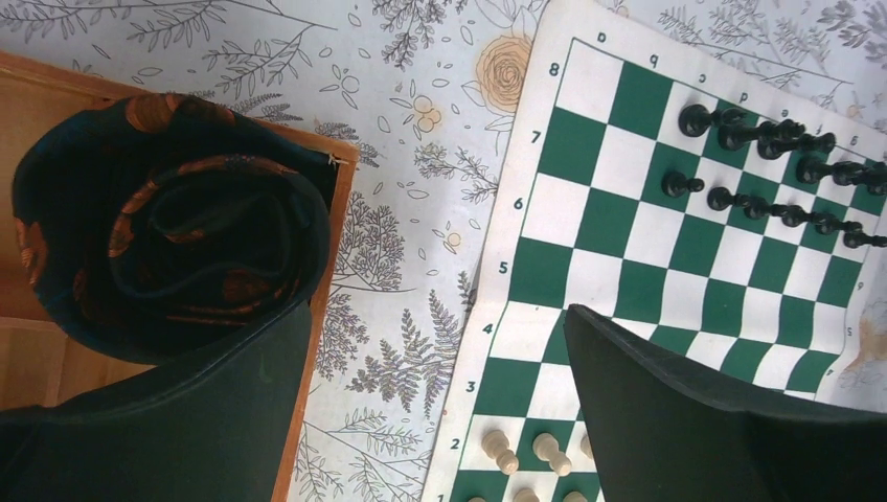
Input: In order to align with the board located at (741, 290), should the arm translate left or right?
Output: right
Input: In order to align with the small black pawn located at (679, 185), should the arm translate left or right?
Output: right
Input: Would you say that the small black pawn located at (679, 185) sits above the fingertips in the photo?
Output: yes
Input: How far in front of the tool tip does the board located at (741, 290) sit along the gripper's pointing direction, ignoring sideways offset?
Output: approximately 10.2 cm
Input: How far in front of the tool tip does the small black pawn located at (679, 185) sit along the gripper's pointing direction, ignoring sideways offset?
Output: approximately 12.7 cm
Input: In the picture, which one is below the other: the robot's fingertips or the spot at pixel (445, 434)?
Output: the spot at pixel (445, 434)
